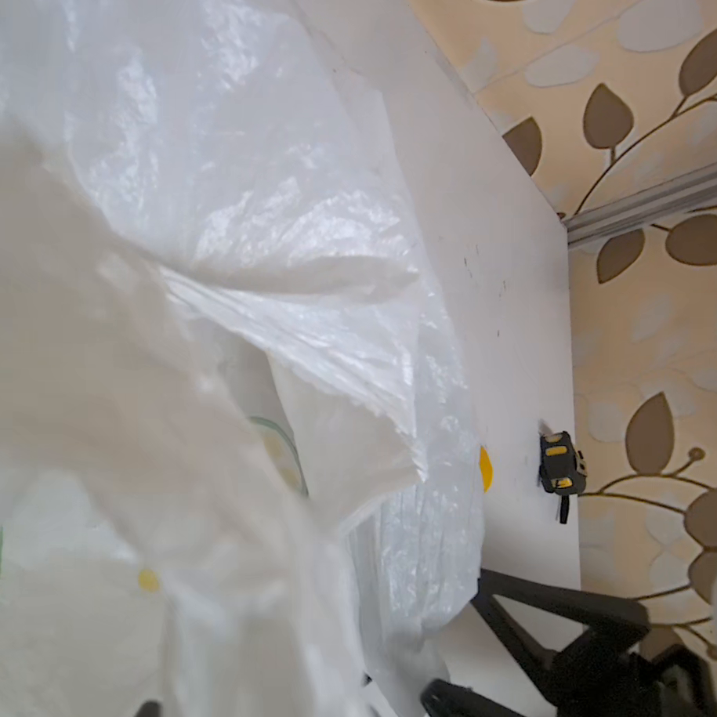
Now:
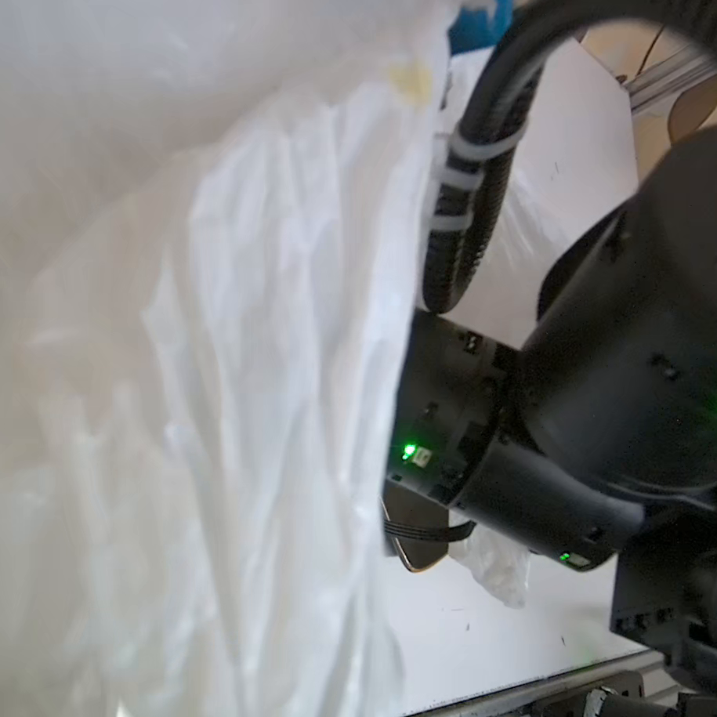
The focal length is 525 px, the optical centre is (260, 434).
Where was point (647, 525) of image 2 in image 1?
moved
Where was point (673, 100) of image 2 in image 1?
[603, 243]
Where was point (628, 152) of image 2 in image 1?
[562, 280]
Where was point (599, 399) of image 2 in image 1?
moved
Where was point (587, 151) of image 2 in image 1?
[530, 274]
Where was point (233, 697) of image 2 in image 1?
moved
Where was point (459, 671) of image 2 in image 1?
out of view
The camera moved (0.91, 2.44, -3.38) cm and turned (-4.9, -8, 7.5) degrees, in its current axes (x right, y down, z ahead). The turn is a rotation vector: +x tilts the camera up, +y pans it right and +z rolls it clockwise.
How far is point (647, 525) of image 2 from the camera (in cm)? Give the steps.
Same point in image 1: it moved, so can't triangulate
Estimated depth ≈ 16.3 cm
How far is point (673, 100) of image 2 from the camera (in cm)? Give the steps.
Same point in image 1: (603, 243)
Lens distortion: small, but non-square pixels can throw off triangulation
Estimated depth ≈ 74.7 cm
